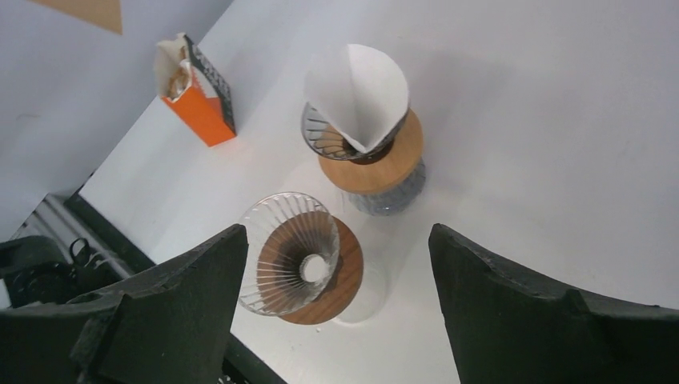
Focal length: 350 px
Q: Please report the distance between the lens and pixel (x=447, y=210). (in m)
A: 0.43 m
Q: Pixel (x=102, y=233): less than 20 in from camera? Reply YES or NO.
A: NO
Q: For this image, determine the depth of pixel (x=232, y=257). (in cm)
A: 13 cm
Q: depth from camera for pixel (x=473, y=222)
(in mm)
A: 417 mm
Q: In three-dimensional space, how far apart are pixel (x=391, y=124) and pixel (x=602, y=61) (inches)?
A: 14 in
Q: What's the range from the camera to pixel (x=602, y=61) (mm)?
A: 449 mm
